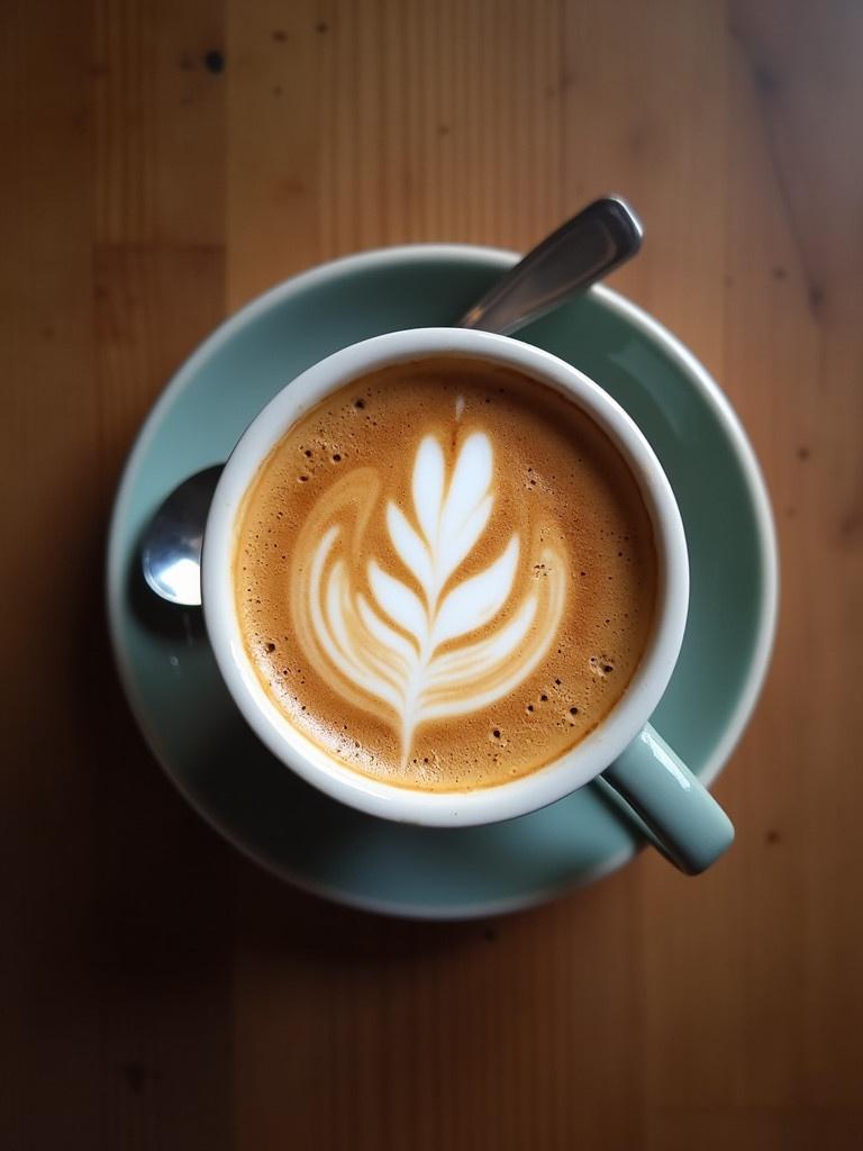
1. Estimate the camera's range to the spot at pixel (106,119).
About 324 millimeters.
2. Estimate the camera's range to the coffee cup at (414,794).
About 272 millimeters.
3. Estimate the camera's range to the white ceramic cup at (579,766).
About 266 millimeters.
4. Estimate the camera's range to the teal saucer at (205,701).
About 297 millimeters.
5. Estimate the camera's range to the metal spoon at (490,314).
About 288 millimeters.
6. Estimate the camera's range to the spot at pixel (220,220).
About 324 millimeters.
